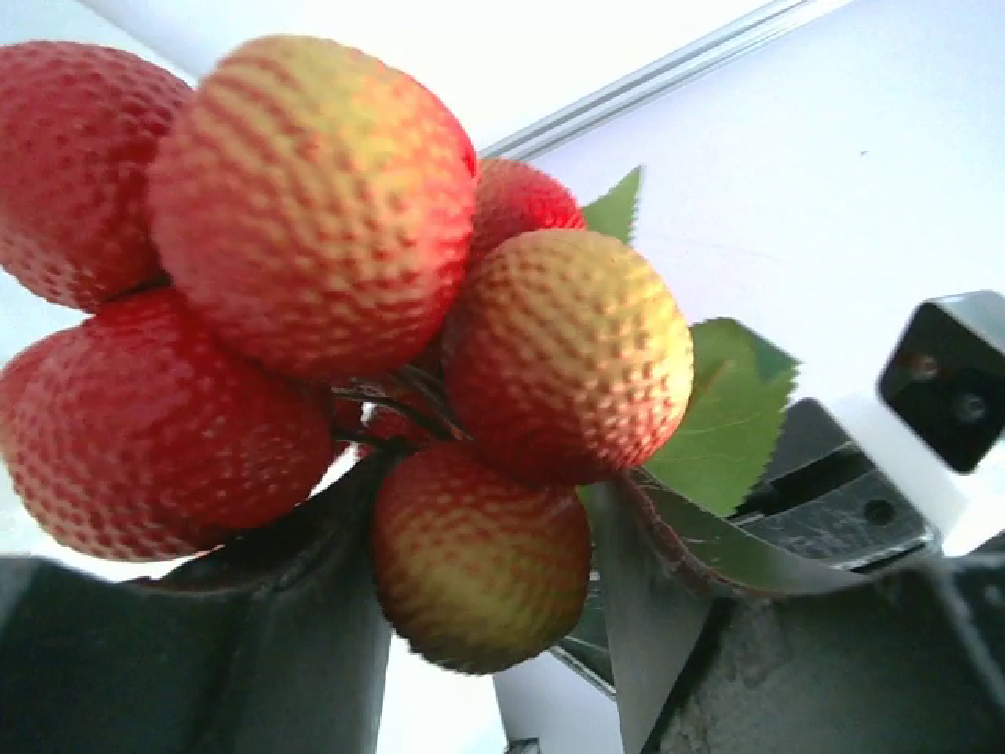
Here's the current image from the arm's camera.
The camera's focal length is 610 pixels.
For a two-finger grasp, how wide is the lowest berry near column 481, row 558? Answer: That'd be about 1.5 in.
Which has more distance from the camera: the leaf near column 715, row 417 or the lowest berry near column 481, row 558? Answer: The leaf is further.
